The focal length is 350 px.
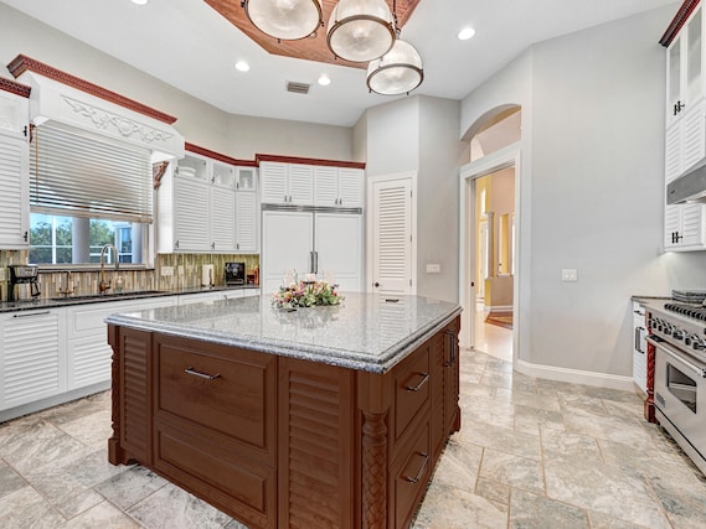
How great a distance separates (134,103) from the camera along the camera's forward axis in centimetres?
341

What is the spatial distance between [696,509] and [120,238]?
16.5 feet

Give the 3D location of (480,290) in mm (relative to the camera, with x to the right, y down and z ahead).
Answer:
(3222, 665, 8945)

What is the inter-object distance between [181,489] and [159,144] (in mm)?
3347

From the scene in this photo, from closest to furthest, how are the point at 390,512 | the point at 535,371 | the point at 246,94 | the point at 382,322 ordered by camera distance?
the point at 390,512 < the point at 382,322 < the point at 535,371 < the point at 246,94

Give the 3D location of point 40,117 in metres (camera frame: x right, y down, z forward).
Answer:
(-2.55, -1.20, 2.71)

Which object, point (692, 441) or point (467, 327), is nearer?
point (692, 441)

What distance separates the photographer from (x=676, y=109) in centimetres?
296

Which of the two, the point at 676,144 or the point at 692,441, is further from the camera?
the point at 676,144

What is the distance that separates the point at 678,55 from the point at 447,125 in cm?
224

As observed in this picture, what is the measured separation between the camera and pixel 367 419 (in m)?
1.16

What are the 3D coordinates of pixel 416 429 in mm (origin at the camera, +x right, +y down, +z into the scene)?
(278, 737, 1558)

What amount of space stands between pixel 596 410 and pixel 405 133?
3.68 metres

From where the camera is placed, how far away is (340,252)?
4997mm

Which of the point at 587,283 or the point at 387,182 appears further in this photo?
the point at 387,182

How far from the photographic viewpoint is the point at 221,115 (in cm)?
501

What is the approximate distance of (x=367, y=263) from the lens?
16.4ft

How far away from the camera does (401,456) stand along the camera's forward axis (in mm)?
1382

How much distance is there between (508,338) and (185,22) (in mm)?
5740

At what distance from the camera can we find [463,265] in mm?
4709

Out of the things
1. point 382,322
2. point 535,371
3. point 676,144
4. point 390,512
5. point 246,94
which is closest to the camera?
point 390,512

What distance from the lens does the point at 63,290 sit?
320 centimetres

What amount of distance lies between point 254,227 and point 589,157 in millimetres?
3938
